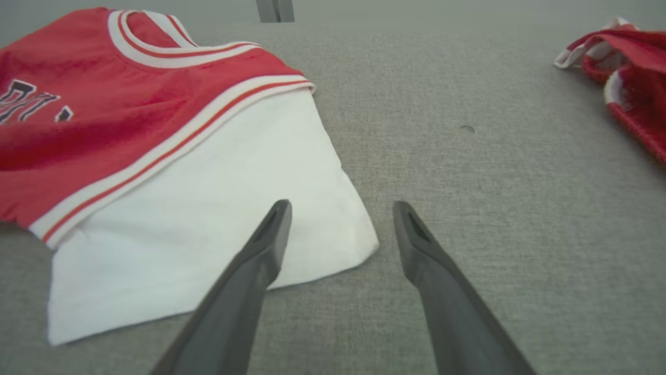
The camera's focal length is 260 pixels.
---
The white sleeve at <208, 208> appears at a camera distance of 12 centimetres.
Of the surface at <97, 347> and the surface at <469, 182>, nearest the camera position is the surface at <97, 347>.
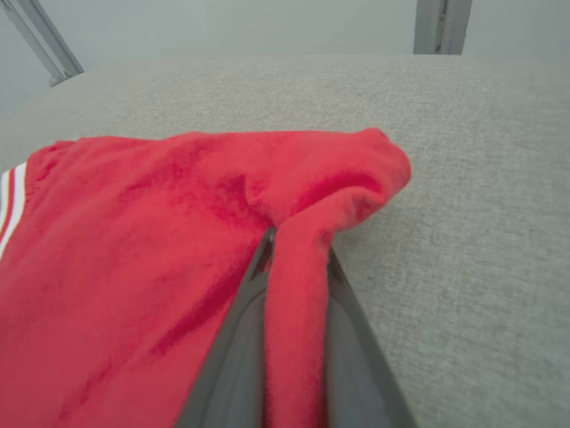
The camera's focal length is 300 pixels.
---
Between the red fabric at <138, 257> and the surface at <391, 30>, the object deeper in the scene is the surface at <391, 30>.
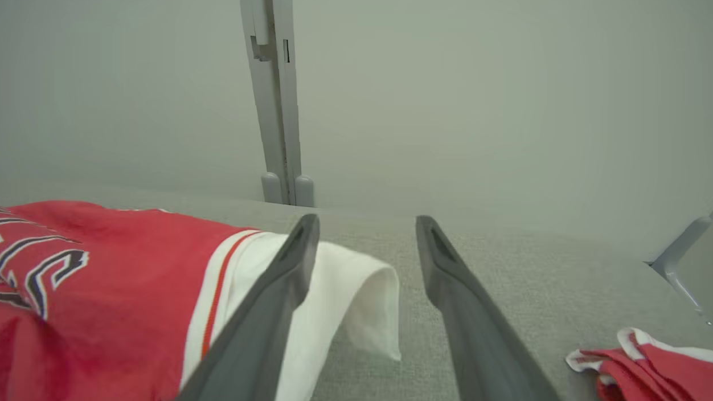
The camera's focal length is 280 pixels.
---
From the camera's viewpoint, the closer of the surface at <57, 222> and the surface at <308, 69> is the surface at <57, 222>.
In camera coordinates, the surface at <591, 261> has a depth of 30 centimetres.
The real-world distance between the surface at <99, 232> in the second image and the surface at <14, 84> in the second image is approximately 105 centimetres.
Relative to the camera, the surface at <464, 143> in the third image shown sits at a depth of 54 centimetres.
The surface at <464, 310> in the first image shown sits 6 centimetres from the camera.
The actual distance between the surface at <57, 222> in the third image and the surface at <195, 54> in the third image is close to 40 centimetres.
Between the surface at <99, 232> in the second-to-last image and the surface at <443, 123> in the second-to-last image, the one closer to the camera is the surface at <99, 232> in the second-to-last image.
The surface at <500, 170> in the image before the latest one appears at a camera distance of 14 centimetres.
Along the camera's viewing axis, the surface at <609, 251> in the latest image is 32 centimetres out.
